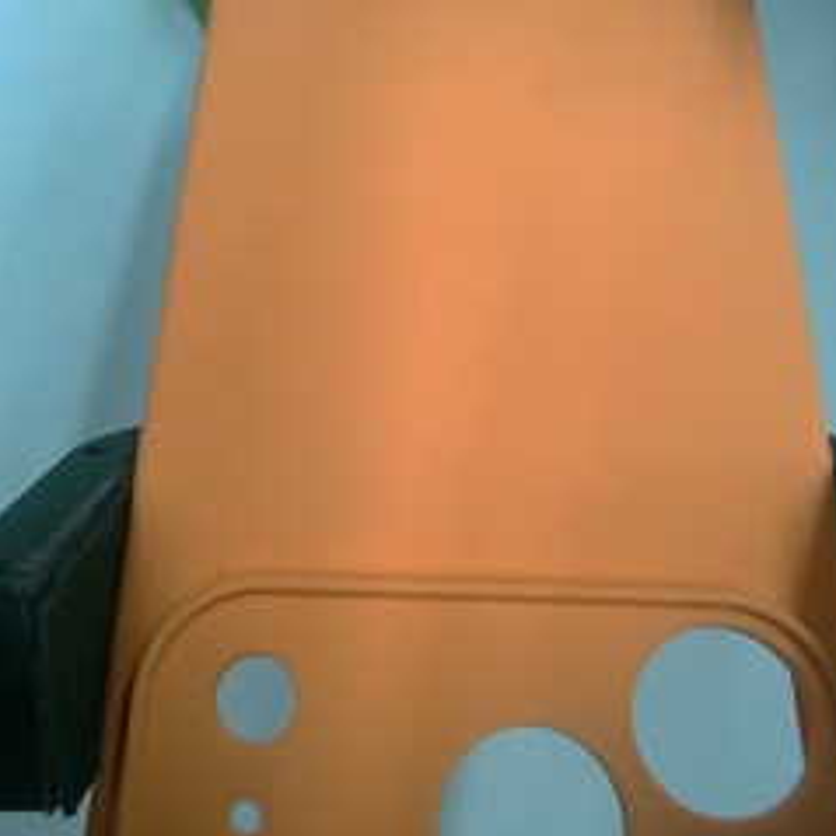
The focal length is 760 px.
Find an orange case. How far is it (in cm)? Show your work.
Pixel: (484, 470)
Endpoints: (147, 416), (818, 419)
Span in the image = √((818 - 147)² + (419 - 416)²) = 671 px
Physical span ≈ 7.4 cm
Depth = focal length · physical span / span in the image = 760 · 7.4 / 671 = 8.4 cm
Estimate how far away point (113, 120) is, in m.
0.19
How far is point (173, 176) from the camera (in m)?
0.19
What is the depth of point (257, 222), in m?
0.09
